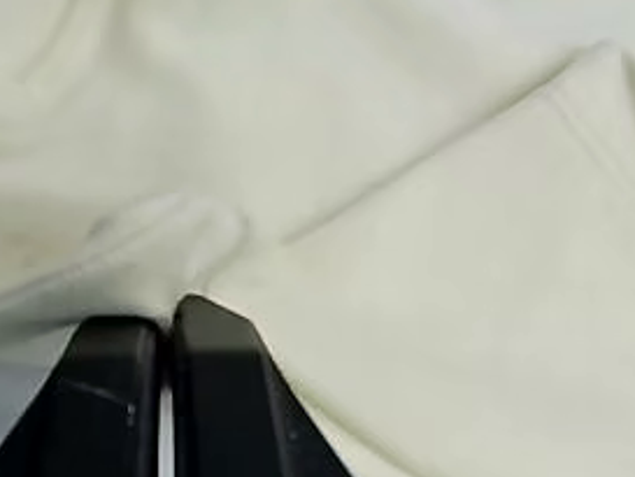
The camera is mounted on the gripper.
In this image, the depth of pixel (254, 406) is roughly 69 millimetres.
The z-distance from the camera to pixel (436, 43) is 173 millimetres.
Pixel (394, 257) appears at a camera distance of 139 millimetres.
